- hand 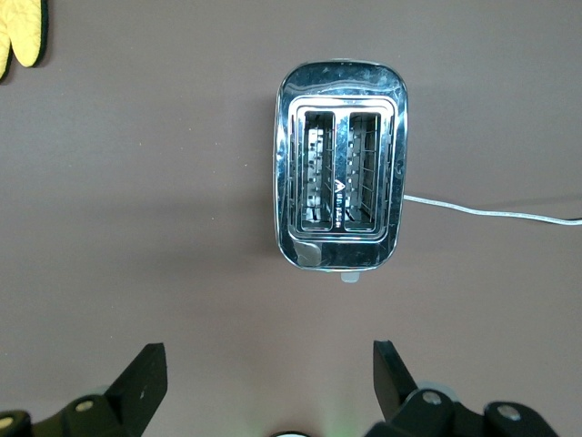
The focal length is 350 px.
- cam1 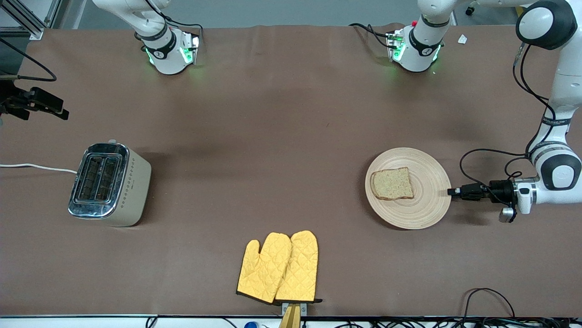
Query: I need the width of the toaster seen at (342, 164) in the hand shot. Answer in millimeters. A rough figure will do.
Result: I'd estimate 153 mm.
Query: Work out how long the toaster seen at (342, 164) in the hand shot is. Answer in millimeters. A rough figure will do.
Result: 244 mm end to end.
